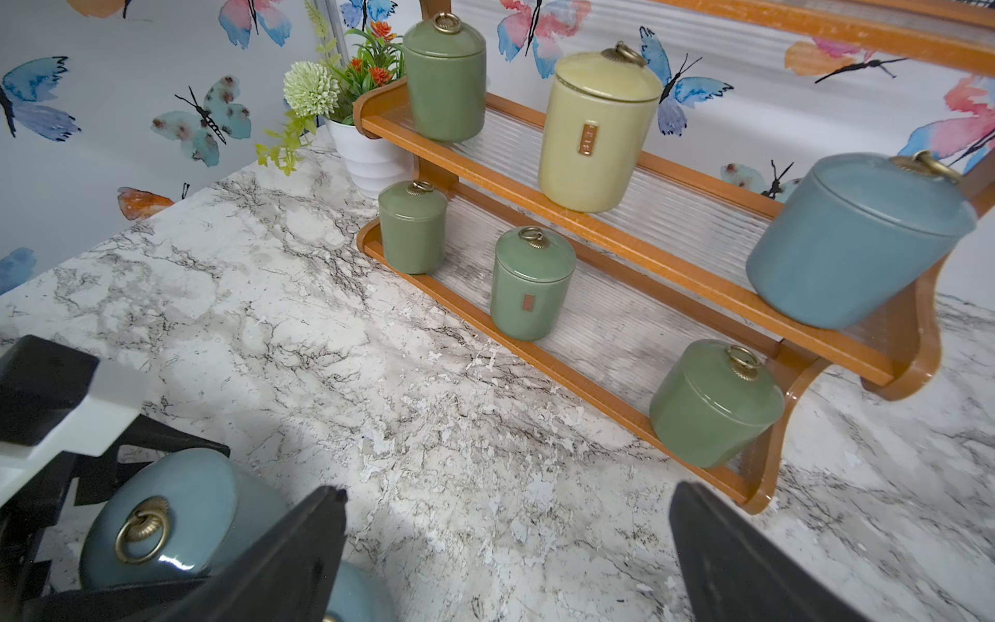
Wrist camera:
Gripper fixed: must the sage green canister at [443, 44] move left to align with it?
No.
If only the gripper can move, must it move right to line up with the cream-yellow canister at [606, 87]?
Yes.
Horizontally in the image, which side of the gripper is the pale blue canister at [876, 214] on?
right
do the fingertips overshoot the pale blue canister at [876, 214] when the gripper goes 30 centimetres forward?
Yes.
For the sage green canister at [443, 44] to reach the pale blue canister at [876, 214], which depth direction relative to the camera is needed: farther or closer?
closer
Would the gripper's fingertips stop short of the cream-yellow canister at [606, 87] on a forward move of 8.9 centimetres?
Yes.
Is the sage green canister at [443, 44] down or up from the pale blue canister at [876, 214], going by the image?
up
If someone slid the cream-yellow canister at [606, 87] over to the pale blue canister at [876, 214], would it travel up or down in the frame?
down
